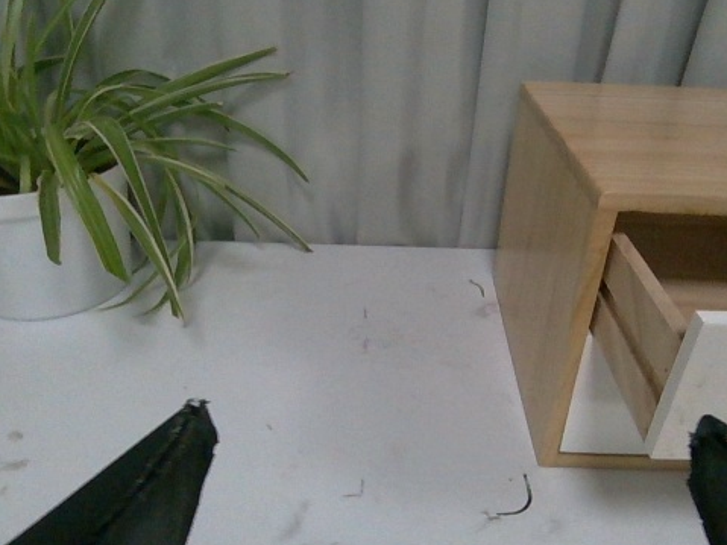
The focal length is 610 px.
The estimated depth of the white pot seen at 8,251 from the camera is 52.4 centimetres.
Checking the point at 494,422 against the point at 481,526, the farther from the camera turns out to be the point at 494,422.
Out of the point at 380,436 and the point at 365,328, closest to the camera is the point at 380,436.
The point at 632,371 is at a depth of 30.5 centimetres.
